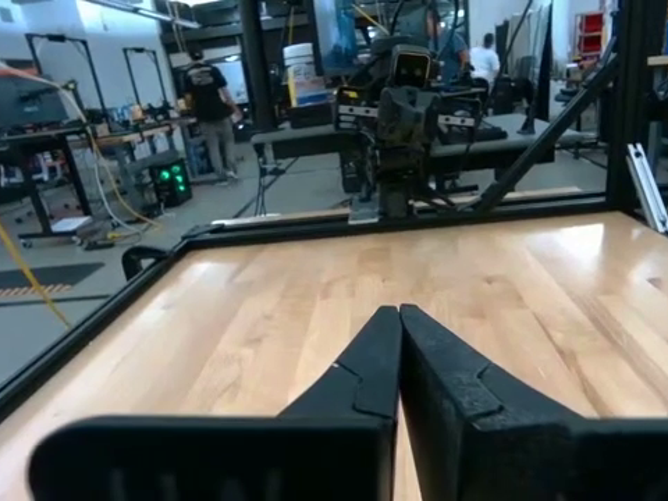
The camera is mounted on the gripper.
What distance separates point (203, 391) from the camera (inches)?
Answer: about 16.4 inches
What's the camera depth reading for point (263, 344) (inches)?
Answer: about 18.8 inches
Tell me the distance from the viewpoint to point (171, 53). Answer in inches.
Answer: about 213.9 inches
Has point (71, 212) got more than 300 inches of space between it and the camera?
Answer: no
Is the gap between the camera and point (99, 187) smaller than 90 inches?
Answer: no
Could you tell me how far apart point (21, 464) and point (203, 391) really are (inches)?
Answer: about 5.6 inches
